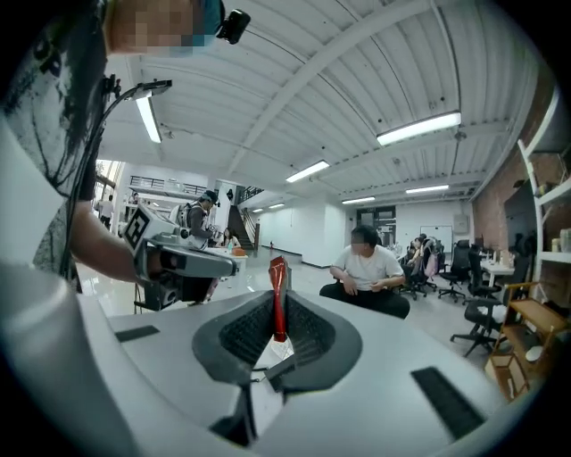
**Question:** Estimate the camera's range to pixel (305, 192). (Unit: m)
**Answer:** 4.996m or so.

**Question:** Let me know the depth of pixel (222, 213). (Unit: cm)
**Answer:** Looks like 503.5cm.

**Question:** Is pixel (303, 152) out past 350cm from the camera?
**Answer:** Nope.

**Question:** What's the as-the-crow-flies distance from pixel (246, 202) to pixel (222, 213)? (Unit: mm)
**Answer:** Around 1071mm.

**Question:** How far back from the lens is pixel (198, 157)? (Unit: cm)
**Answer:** Somewhere near 288.6cm.

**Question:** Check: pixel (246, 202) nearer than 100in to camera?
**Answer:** Nope.

